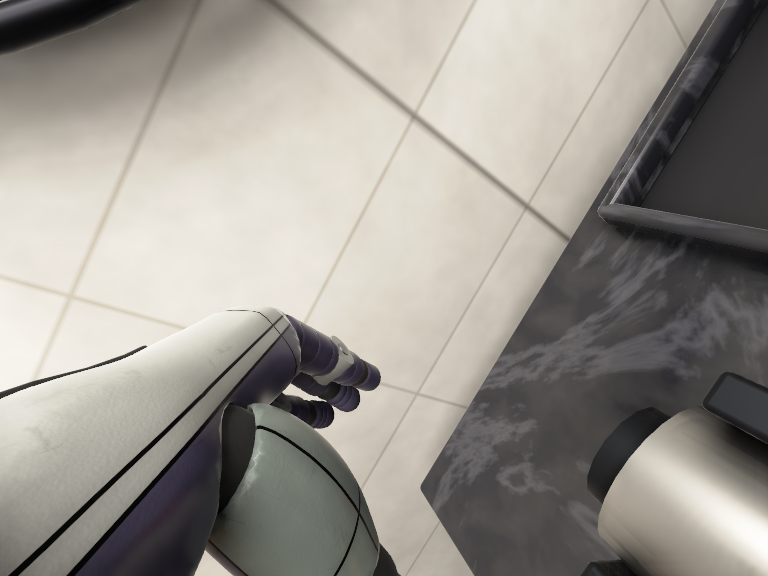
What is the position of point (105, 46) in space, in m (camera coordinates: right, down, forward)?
(-0.221, -0.192, 0.303)

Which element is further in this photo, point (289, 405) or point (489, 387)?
point (489, 387)

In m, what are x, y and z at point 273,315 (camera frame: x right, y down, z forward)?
(-0.035, 0.009, 0.120)

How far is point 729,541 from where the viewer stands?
0.161m

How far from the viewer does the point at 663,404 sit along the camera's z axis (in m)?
0.346

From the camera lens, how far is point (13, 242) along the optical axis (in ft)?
1.057

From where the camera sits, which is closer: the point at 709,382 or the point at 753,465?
the point at 753,465

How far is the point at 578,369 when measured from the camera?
16.40 inches

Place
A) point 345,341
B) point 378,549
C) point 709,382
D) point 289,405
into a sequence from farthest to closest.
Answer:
point 345,341, point 709,382, point 289,405, point 378,549

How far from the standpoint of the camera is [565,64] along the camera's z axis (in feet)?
1.601

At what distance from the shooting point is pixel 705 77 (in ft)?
1.323

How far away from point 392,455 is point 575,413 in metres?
0.311

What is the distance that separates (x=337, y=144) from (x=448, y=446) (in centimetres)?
40.6

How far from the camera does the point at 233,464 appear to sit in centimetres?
7.1

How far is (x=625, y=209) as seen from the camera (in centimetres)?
40.0

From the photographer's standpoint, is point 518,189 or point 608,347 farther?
point 518,189

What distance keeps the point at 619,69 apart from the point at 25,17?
631mm

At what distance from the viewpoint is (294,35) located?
1.162 ft

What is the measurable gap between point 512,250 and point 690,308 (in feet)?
0.787

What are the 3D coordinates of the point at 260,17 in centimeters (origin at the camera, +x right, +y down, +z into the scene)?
(-10.9, -24.0, 33.9)

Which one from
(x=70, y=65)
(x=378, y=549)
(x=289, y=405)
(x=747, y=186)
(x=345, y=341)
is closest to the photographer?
(x=378, y=549)

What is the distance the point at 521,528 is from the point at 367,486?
0.276m

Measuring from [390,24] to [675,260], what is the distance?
370mm
